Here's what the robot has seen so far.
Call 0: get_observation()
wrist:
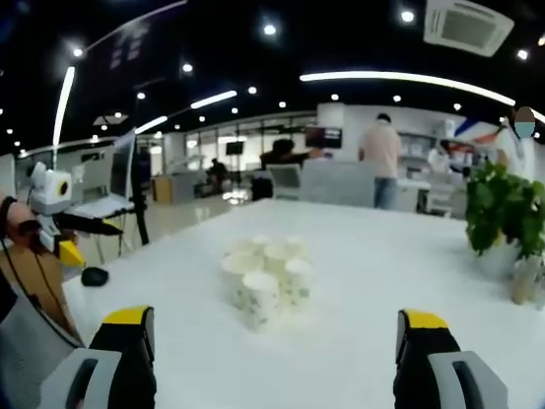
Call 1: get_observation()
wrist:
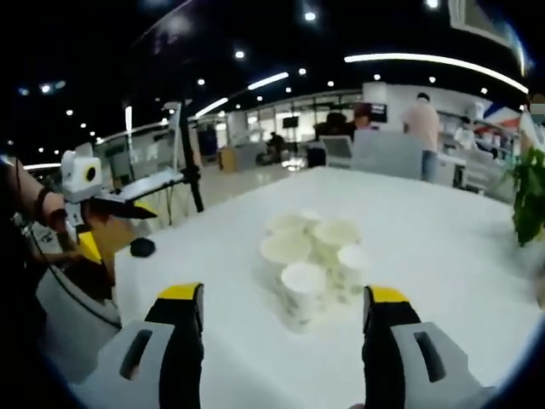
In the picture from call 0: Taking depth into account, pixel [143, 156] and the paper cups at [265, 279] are 574.0 centimeters apart.
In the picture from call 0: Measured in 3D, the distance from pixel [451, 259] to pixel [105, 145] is 666.3 centimeters.
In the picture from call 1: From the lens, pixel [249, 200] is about 68.8 centimeters away.
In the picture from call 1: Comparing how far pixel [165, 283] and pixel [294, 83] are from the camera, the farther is pixel [294, 83].
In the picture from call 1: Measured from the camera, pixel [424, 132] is 151.9 centimeters away.
